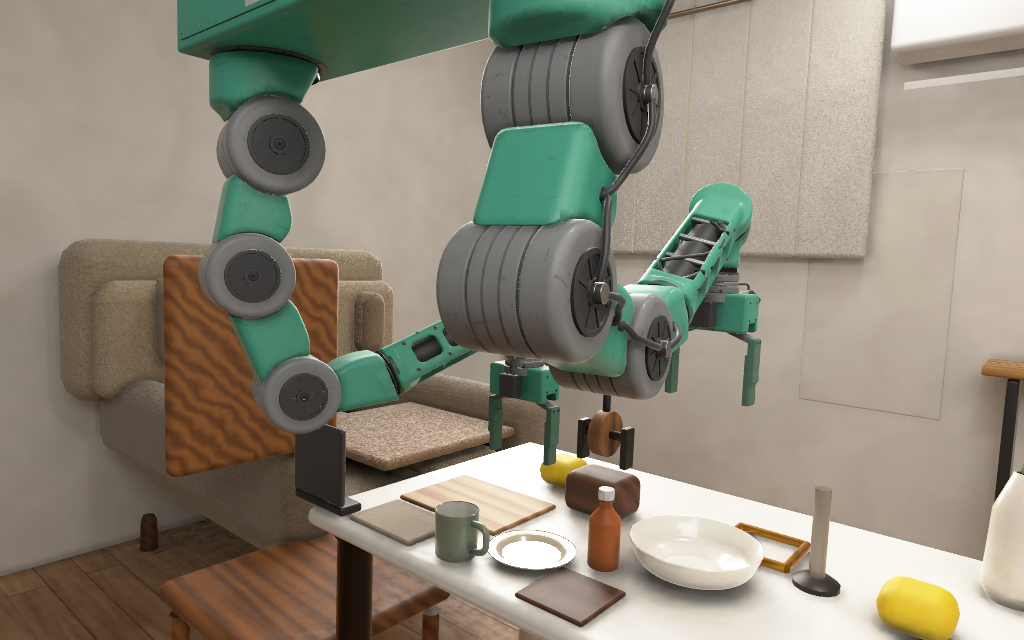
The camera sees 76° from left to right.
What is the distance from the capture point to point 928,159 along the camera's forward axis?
2866mm

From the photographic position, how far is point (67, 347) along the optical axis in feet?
7.789

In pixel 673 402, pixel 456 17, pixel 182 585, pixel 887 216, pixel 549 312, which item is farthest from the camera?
pixel 673 402

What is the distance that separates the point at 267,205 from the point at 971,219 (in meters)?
3.010

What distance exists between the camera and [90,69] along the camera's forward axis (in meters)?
2.504

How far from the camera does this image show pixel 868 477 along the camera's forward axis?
10.094ft

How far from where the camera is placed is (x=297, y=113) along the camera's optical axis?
793 mm

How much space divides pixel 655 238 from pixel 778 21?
1.208m

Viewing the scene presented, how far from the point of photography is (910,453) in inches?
116.56

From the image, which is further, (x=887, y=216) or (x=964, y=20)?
(x=887, y=216)

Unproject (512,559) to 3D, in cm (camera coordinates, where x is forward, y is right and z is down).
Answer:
(107.2, 0.1, 39.3)

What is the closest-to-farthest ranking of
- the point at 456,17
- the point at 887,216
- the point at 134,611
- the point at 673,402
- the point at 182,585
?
the point at 456,17 < the point at 182,585 < the point at 134,611 < the point at 887,216 < the point at 673,402

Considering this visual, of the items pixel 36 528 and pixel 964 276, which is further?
pixel 964 276

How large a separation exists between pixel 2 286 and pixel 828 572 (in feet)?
8.970

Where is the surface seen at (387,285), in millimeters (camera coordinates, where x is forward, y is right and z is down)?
(3338, -636, -176)

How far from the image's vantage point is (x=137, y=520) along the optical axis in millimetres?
2775

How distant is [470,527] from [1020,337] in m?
2.715

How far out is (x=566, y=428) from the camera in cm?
420.0

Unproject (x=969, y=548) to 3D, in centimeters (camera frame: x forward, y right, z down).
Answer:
(283.3, 198.3, 99.1)

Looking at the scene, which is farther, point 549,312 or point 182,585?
point 182,585

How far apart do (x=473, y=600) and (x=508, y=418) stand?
4.821 ft

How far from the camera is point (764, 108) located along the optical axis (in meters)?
3.235

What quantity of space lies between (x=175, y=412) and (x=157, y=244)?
1.403 metres
